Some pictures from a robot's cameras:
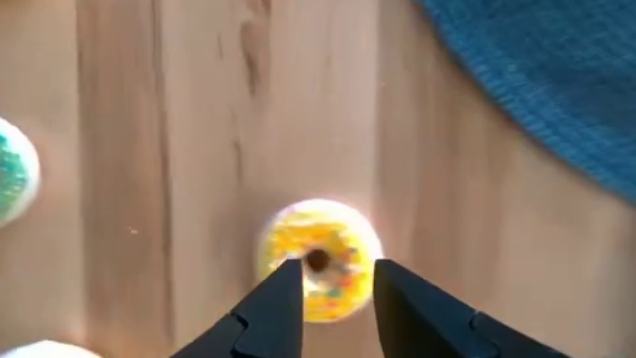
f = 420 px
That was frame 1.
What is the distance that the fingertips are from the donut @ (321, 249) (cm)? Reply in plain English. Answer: approx 6.6 centimeters
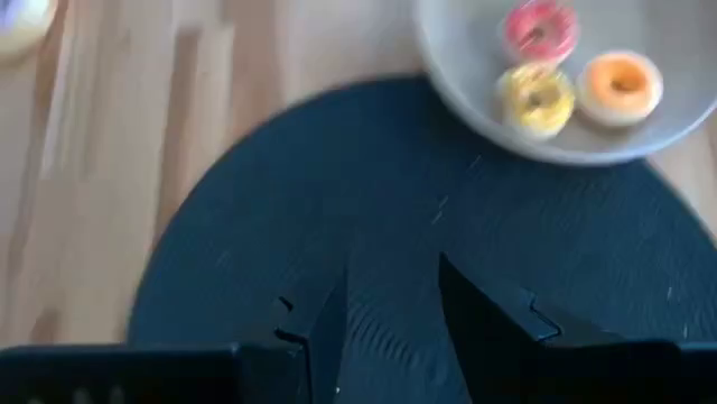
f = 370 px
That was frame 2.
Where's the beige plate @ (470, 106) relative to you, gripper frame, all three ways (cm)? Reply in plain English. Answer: 5.1 centimeters right, 3.4 centimeters up and 12.2 centimeters forward in the hand's frame.
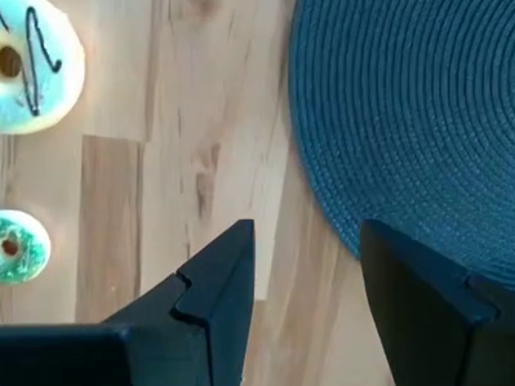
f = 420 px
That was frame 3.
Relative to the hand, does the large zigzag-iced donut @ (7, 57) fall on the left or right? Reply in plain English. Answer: From what I can see, left.
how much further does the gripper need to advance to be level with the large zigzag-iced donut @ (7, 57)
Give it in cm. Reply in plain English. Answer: 15.1 centimeters ahead.
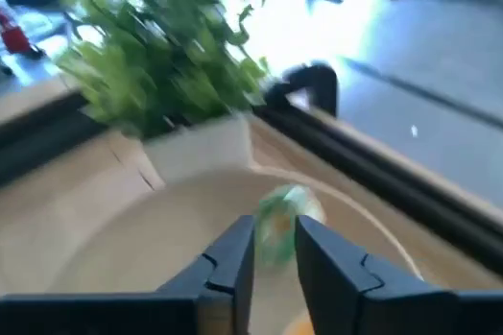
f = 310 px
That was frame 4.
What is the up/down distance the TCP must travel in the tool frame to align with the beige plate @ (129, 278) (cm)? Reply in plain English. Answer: About 5.9 centimeters down.
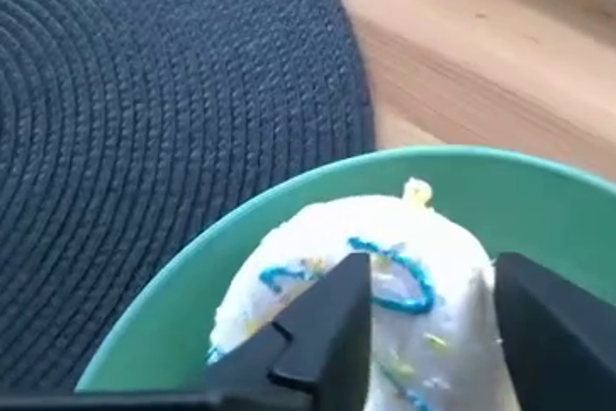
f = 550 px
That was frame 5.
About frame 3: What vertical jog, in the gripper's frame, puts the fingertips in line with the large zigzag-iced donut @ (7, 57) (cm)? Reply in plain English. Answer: Roughly 2.9 centimeters up.
